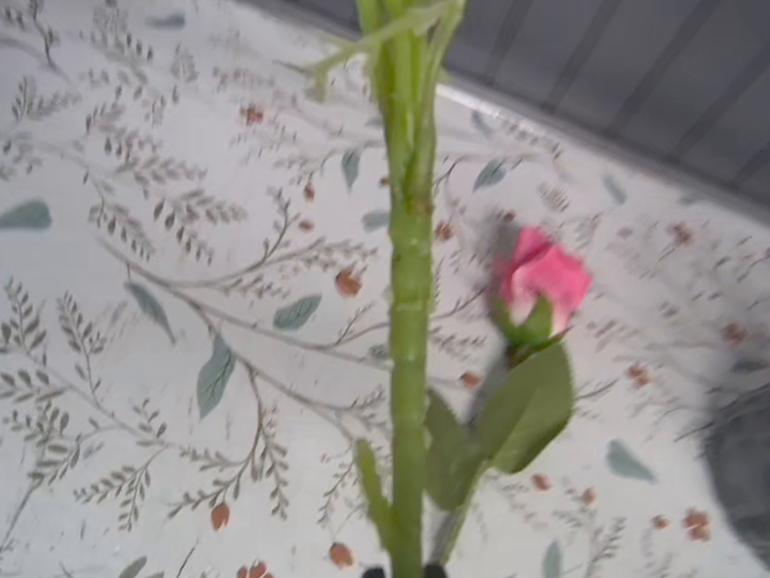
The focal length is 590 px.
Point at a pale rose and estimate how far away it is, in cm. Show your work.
Pixel: (543, 275)
Edges: (507, 335), (562, 249)
Size in the image = sqrt((562 - 507)^2 + (335 - 249)^2) = 102 px
Physical size: about 5.4 cm
Distance = focal length * physical size / size in the image = 590 * 5.4 / 102 = 31.2 cm
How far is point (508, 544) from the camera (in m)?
0.29
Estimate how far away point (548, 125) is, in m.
0.45
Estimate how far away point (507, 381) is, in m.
0.31
